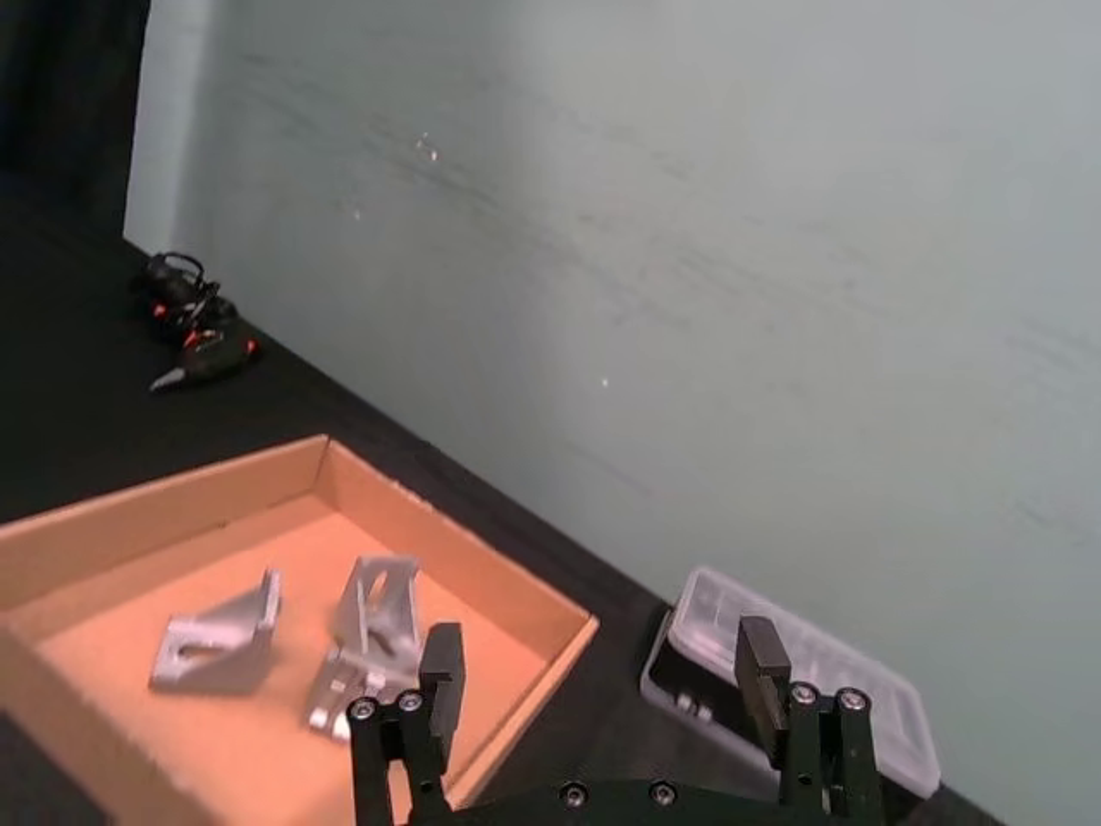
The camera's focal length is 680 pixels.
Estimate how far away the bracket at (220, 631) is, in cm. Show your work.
Physical span ≈ 4.6 cm
Opposite edges: (167, 629), (272, 633)
Span in pixels = √((272 - 167)² + (633 - 629)²) = 105 px
Distance = focal length · physical span / span in pixels = 680 · 4.6 / 105 = 29.8 cm
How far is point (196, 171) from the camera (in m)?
1.007
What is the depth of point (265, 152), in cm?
94.0
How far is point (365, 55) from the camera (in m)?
0.844
